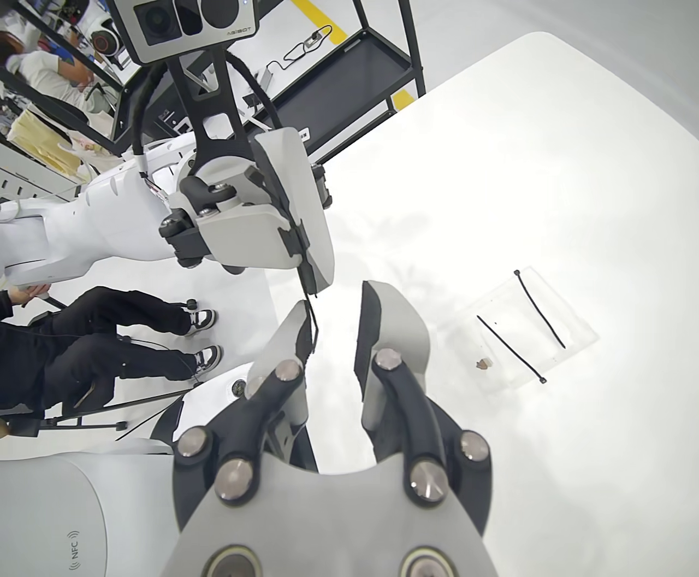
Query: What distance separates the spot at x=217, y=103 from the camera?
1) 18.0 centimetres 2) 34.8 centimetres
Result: 1
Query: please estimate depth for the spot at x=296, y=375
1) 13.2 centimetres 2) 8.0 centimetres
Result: 2
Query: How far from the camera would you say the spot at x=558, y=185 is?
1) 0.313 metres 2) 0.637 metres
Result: 1
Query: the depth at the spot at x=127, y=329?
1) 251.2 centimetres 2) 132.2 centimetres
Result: 2
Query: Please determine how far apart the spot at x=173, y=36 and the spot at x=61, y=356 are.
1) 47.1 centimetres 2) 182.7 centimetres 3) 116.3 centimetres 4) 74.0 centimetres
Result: 3
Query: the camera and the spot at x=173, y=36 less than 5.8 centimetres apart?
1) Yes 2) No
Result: 2
